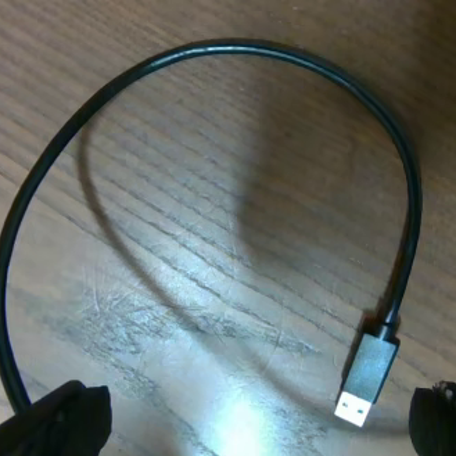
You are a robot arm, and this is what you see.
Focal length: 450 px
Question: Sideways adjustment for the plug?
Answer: right by 0.045 m

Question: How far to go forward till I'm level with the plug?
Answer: 0.067 m

